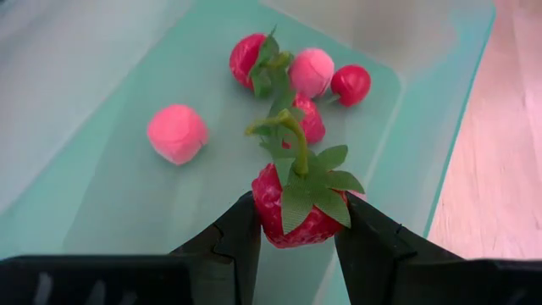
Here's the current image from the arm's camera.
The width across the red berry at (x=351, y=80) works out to 2.3 cm.
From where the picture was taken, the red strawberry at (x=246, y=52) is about 16.5 cm away.
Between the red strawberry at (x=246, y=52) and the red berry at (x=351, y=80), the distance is 6.8 cm.
